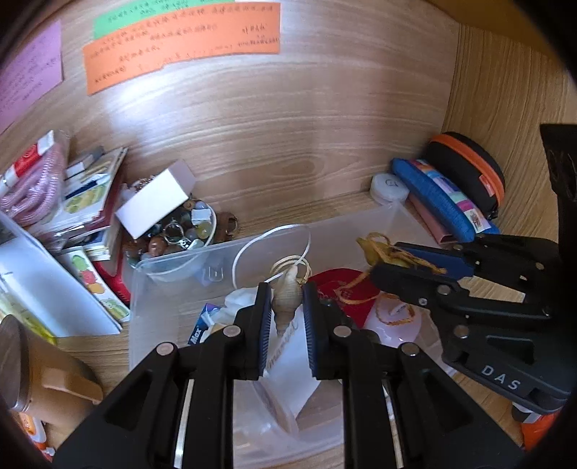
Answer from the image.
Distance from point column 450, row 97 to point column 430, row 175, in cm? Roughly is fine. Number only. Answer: 18
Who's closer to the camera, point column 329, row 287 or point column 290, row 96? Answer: point column 329, row 287
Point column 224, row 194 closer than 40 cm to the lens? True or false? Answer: true
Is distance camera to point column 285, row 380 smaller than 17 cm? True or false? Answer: true
